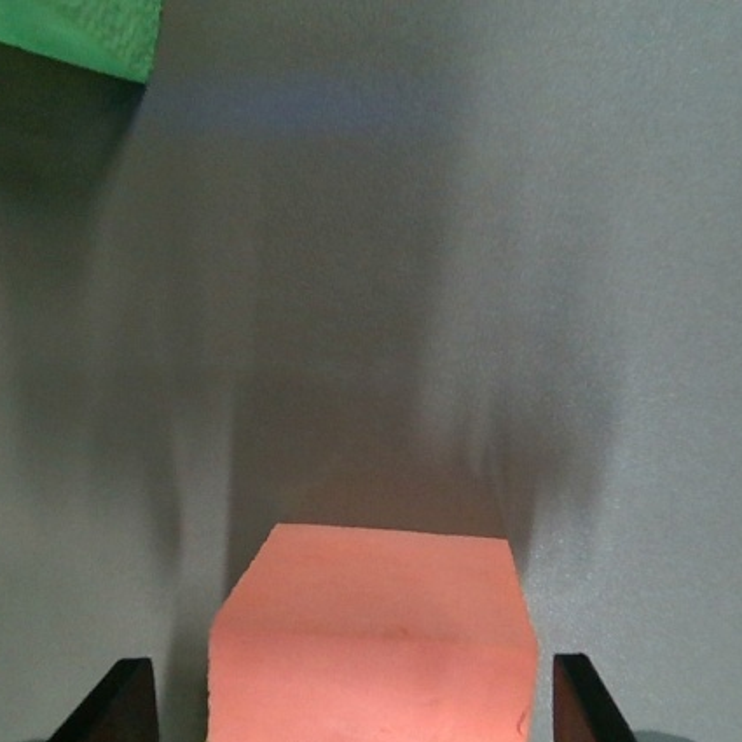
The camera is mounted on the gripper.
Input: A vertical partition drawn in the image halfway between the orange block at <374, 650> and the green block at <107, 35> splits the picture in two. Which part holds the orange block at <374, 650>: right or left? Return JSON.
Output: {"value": "right"}
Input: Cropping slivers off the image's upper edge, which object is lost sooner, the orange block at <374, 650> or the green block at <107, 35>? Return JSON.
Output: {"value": "the green block"}
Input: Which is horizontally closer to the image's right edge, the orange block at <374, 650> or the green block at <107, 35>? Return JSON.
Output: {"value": "the orange block"}
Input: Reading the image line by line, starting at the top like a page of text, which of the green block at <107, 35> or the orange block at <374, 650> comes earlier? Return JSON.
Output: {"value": "the green block"}
